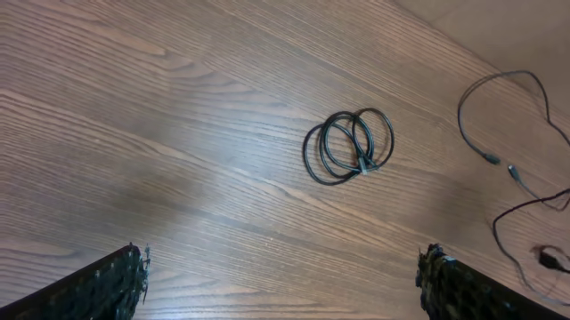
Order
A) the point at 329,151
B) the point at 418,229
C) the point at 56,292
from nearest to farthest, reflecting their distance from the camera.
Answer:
the point at 56,292 → the point at 329,151 → the point at 418,229

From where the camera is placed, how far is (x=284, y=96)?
0.448 m

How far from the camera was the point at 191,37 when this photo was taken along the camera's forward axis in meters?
0.403

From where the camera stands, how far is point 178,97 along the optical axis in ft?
1.304

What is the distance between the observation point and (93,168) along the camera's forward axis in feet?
1.197

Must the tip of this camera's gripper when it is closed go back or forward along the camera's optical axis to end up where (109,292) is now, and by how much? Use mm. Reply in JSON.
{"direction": "back", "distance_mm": 17}

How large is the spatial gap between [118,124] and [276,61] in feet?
0.785

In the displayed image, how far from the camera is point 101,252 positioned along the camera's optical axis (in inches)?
14.53

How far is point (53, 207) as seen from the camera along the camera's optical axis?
352 millimetres

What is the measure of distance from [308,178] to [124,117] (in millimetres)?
275

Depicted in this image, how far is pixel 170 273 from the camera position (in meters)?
0.397

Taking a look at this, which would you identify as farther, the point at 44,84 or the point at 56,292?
the point at 44,84

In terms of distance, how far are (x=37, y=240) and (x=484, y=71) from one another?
79.7 centimetres

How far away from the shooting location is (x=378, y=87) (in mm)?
505

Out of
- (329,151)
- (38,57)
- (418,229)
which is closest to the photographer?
(38,57)

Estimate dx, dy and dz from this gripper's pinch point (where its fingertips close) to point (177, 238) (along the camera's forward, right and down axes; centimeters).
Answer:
(30.4, -14.9, 7.4)

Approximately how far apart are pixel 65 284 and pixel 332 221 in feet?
1.432

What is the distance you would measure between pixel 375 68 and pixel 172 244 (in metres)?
0.429

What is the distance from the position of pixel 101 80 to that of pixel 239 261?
309 millimetres

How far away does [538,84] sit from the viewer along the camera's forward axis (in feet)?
1.998

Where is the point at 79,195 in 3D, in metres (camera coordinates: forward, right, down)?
(0.361, -0.260, 0.043)

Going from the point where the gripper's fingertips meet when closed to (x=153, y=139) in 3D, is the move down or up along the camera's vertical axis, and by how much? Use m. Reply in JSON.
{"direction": "up", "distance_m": 0.063}

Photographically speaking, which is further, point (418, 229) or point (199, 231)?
point (418, 229)

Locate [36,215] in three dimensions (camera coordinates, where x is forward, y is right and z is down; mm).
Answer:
(346, -301, 67)

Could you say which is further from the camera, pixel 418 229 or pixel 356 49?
pixel 418 229

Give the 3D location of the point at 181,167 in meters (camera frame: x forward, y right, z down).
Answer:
(0.400, -0.145, 0.010)

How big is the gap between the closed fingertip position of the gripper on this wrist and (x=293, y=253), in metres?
0.378
